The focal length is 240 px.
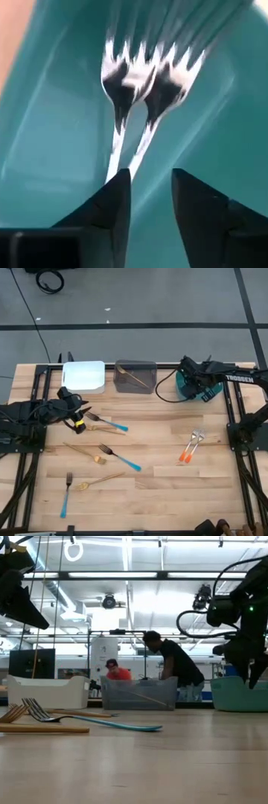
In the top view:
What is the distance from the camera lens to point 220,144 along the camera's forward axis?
16.8 cm

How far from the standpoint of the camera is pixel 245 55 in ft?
0.491

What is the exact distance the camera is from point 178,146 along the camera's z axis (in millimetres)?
182

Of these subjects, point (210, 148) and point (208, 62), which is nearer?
point (208, 62)

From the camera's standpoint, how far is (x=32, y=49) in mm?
117

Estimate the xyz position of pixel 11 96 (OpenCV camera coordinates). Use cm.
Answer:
(-6.4, -1.9, 12.7)

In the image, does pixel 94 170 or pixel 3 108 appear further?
pixel 94 170

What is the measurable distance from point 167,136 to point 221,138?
37 millimetres

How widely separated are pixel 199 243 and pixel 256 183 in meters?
0.082

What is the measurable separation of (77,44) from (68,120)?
0.043 meters

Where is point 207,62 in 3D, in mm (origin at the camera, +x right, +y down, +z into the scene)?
(44, -43, 149)

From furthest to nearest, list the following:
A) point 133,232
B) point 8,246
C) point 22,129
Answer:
1. point 133,232
2. point 22,129
3. point 8,246

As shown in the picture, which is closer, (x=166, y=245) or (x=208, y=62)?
(x=208, y=62)

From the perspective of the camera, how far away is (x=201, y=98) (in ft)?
0.541

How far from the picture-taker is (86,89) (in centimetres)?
13.7

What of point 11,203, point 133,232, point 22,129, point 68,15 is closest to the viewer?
point 68,15

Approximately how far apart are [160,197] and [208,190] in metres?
0.117

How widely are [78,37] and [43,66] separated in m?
0.023

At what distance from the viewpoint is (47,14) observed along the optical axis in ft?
0.364

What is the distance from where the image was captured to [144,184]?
194 mm

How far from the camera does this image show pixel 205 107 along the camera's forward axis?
0.169 m

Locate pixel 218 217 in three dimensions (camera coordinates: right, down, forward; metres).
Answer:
(0.023, 0.022, 0.065)

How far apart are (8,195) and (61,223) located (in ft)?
0.388
